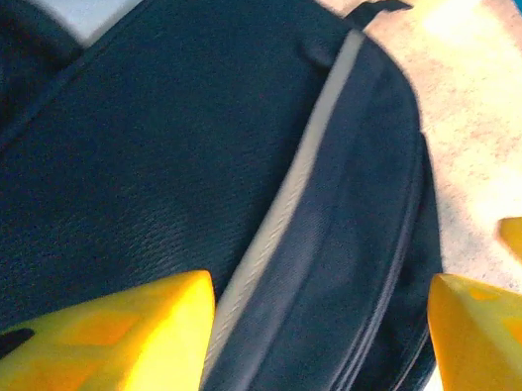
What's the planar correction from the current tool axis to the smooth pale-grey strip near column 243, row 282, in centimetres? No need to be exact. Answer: left by 3cm, down by 5cm
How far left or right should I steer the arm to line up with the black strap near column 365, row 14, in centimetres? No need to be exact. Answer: right by 4cm
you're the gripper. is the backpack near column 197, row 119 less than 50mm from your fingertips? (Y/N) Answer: N
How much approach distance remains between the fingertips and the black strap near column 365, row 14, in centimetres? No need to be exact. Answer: about 33cm
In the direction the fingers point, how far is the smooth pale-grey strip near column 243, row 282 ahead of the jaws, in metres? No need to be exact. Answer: about 0.05m
